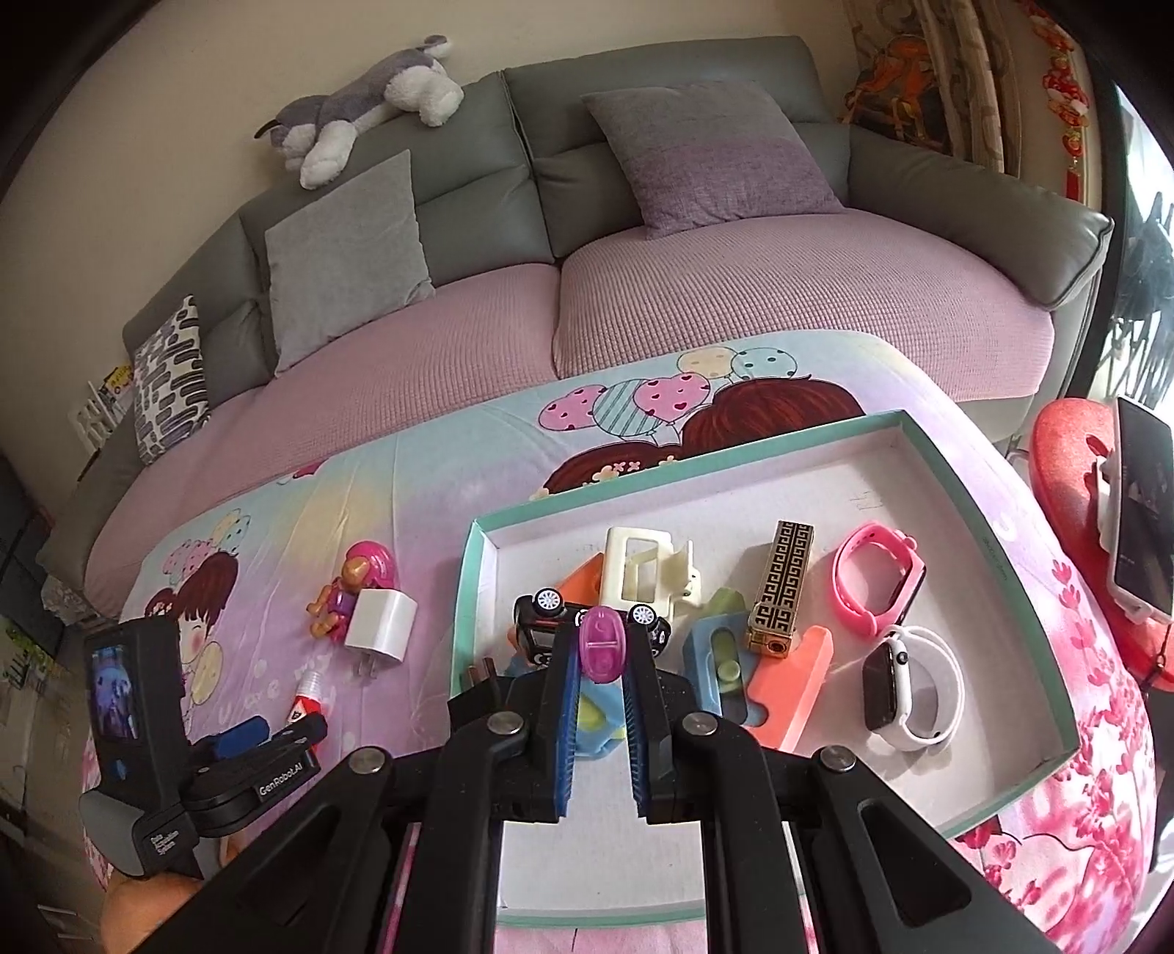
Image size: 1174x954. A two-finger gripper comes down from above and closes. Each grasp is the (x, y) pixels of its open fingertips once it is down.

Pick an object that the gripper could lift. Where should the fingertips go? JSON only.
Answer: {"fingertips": [[359, 672], [414, 586]]}

